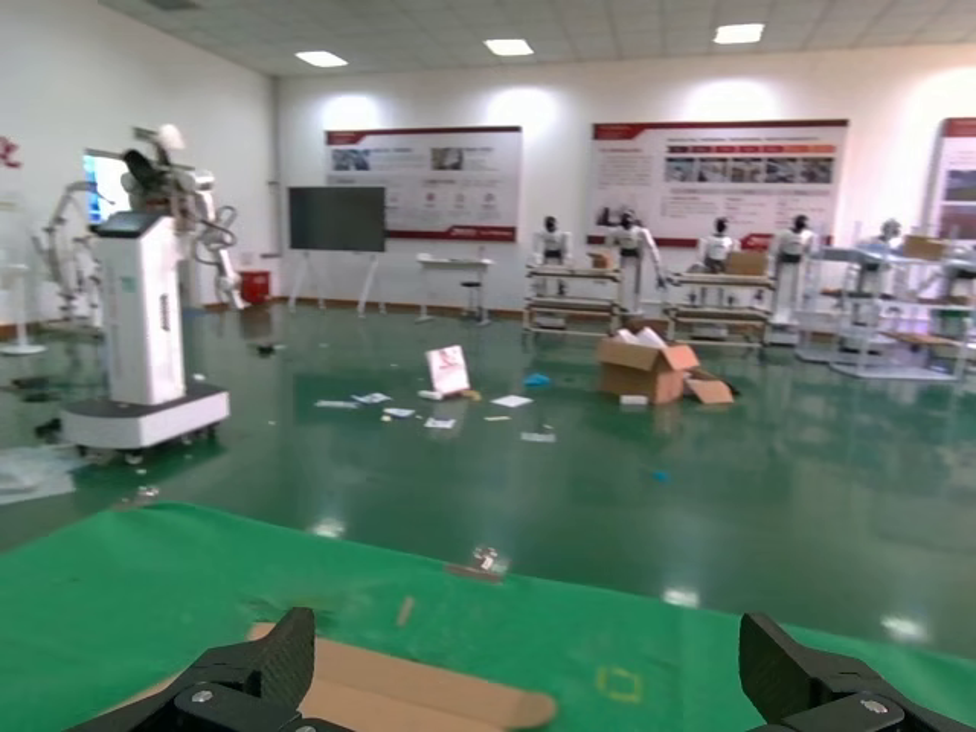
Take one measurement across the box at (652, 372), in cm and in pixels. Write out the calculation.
Real size ≈ 61.0 cm
Endpoints: (599, 367), (684, 376)
Size in pixels = sqrt((684 - 599)^2 + (376 - 367)^2) = 85 px
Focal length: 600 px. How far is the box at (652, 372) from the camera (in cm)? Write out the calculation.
Depth = focal length * real size / size in pixels = 600 * 61.0 / 85 = 430.6 cm
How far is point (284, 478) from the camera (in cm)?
276.2
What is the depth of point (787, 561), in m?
2.287
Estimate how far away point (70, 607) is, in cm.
64.4
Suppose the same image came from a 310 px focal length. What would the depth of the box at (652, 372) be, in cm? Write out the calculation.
Depth = focal length * real size / size in pixels = 310 * 61.0 / 85 = 222.5 cm
